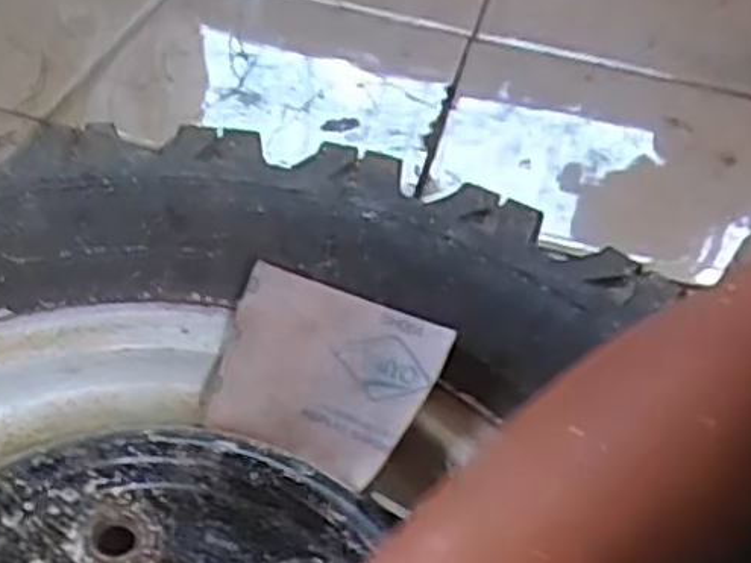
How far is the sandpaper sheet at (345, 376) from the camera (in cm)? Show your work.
Edge pixels: (226, 325), (422, 408)
True size: about 12.0 cm
Apparent size = sqrt((422 - 226)^2 + (408 - 325)^2) = 213 px
Focal length: about 920 px
Distance from the camera = focal length * true size / apparent size = 920 * 12.0 / 213 = 51.8 cm
